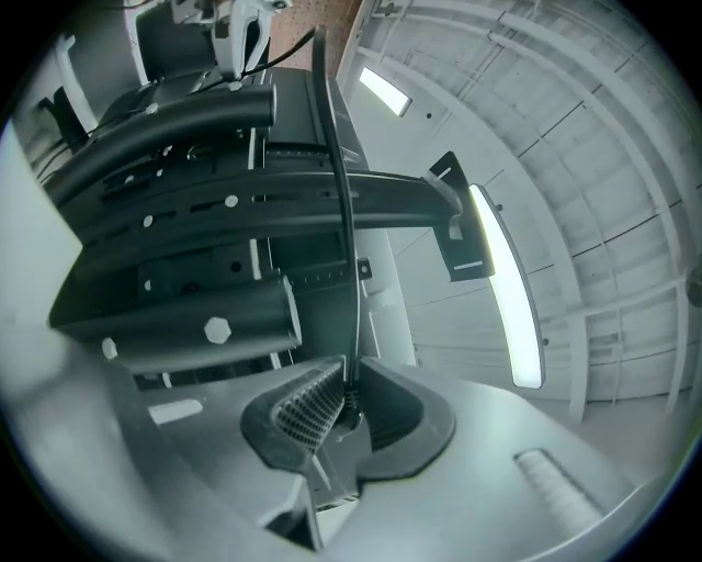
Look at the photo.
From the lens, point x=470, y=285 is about 124.7 cm away.
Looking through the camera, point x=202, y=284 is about 10.7 cm away.
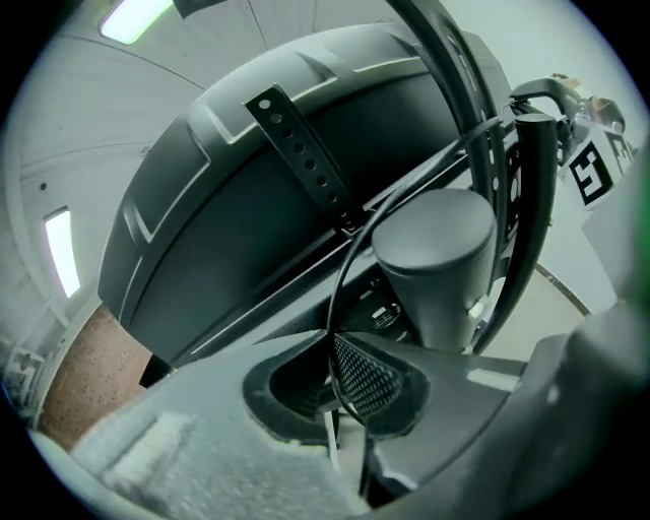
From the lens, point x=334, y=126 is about 11.2 cm away.
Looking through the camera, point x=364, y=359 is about 7.3 cm away.
